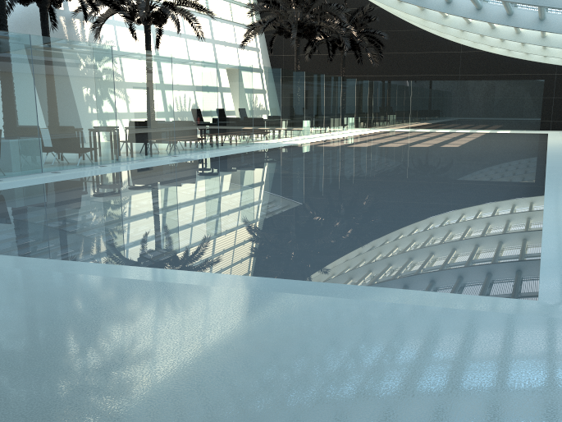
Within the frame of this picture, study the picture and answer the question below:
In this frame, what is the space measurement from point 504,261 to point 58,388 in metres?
4.52

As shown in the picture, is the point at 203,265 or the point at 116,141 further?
the point at 116,141

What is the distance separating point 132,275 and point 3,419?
291 cm

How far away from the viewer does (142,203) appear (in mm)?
10673

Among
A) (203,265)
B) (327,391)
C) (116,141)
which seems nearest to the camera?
(327,391)

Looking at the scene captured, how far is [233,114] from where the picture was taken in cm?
2369

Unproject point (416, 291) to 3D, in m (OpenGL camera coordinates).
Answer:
(1.06, -0.63, -5.56)

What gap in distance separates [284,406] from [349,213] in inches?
256

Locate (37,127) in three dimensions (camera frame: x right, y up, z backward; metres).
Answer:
(-4.85, 1.63, -14.68)

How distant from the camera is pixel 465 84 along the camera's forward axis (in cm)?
4028

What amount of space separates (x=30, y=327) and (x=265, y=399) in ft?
6.20

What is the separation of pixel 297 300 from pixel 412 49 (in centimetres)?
3917

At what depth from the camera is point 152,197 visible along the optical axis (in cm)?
1134

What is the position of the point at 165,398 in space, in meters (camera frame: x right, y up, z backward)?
(-0.56, -0.90, -3.36)

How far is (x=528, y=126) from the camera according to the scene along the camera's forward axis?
39.4 metres

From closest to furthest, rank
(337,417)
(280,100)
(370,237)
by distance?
(337,417), (370,237), (280,100)

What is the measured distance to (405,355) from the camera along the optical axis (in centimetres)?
397

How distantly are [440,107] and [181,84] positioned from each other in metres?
23.7

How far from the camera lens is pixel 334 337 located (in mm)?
4279

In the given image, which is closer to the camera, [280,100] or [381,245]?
[381,245]

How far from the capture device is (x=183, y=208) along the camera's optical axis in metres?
10.1

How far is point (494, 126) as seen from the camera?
4001 centimetres
